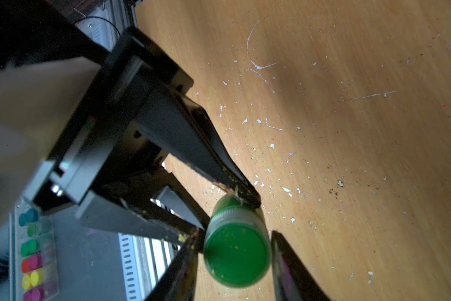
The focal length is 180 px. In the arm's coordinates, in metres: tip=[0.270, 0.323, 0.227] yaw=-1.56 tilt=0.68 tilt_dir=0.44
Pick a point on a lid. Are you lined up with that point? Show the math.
Lid: pixel (236, 256)
Spot straight below the gripper: (231, 244)
Error right in the image ≈ 0.007 m
Error up in the image ≈ 0.000 m
Image right, in the arm's axes = (cos(yaw), sin(yaw)) = (cos(-1.56), sin(-1.56)) = (0.011, -1.000)
Image up, in the arm's axes = (-sin(yaw), cos(yaw)) = (1.000, 0.011)
Move = error right * image right + error up * image up = 0.007 * (0.011, -1.000) + 0.000 * (1.000, 0.011) = (0.000, -0.007) m
Goal = tip + move = (0.270, 0.323) + (0.000, -0.007) = (0.270, 0.316) m
Distance to move = sqrt(0.000^2 + (-0.007)^2) = 0.007 m
Lined up (within 0.02 m)? 0.007 < 0.02, so yes
